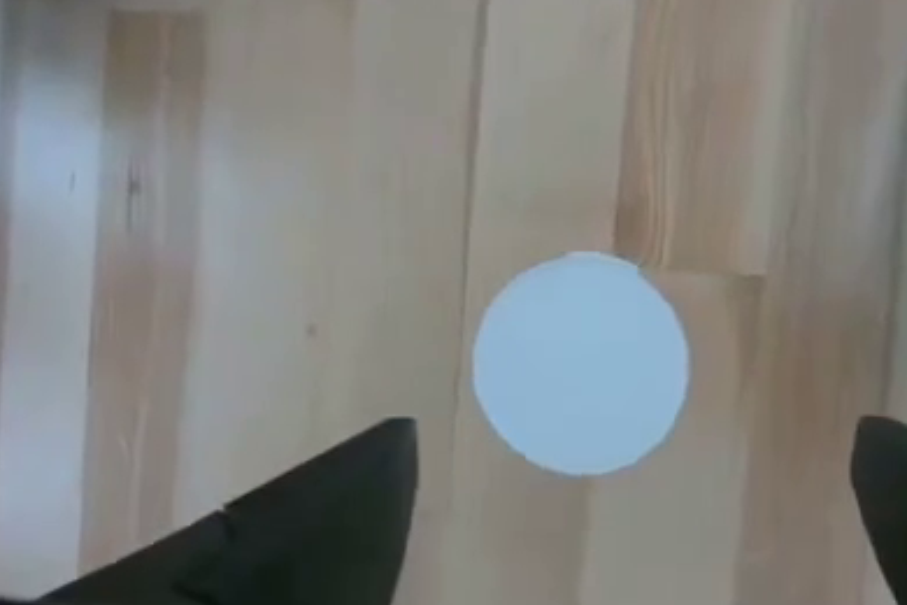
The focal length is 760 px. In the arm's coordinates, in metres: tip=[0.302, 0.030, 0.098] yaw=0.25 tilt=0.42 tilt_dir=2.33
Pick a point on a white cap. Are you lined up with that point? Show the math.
White cap: pixel (582, 361)
Spot straight below the gripper: (663, 404)
Error right in the picture ~ -0.017 m
Error up in the picture ~ 0.009 m
Picture right, in the arm's axes = (cos(yaw), sin(yaw)) = (cos(0.25), sin(0.25)) = (0.969, 0.247)
Picture up, in the arm's axes = (-sin(yaw), cos(yaw)) = (-0.247, 0.969)
Move = error right * picture right + error up * picture up = -0.017 * (0.969, 0.247) + 0.009 * (-0.247, 0.969) = (-0.019, 0.005) m
Target = tip + move = (0.302, 0.030) + (-0.019, 0.005) = (0.283, 0.035) m
Length of the move = sqrt((-0.019)**2 + 0.005**2) = 0.01965 m
Lined up (within 0.02 m)? 0.01965 < 0.02, so yes
